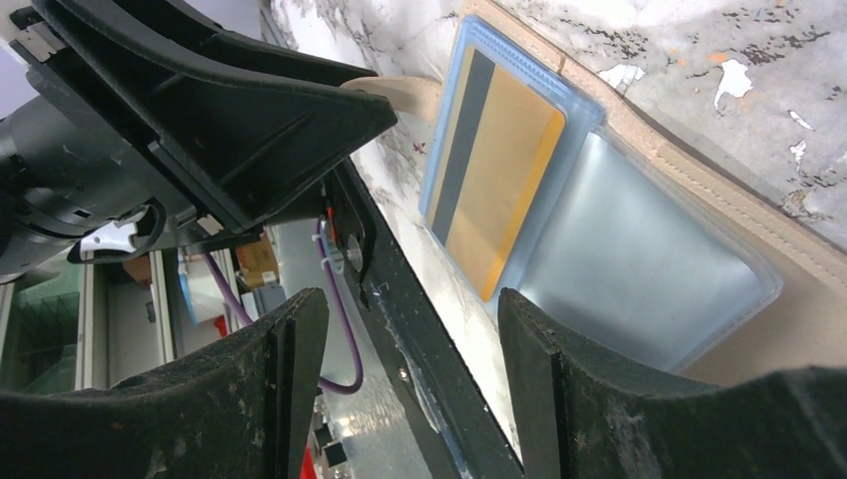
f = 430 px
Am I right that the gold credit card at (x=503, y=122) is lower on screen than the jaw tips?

no

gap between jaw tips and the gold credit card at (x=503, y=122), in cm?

around 6.7 centimeters

